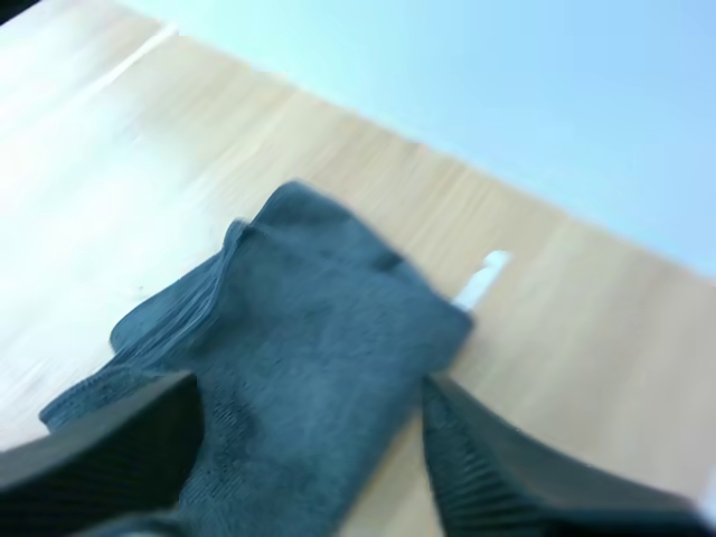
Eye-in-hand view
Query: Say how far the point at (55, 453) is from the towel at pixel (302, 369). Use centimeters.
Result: about 19.6 cm
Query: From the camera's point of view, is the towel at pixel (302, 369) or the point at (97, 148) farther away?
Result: the point at (97, 148)
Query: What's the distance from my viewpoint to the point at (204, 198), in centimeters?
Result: about 36.2 cm
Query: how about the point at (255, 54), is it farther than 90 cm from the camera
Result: no
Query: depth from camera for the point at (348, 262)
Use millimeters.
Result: about 294 mm
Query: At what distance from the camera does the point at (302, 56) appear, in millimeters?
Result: about 382 mm
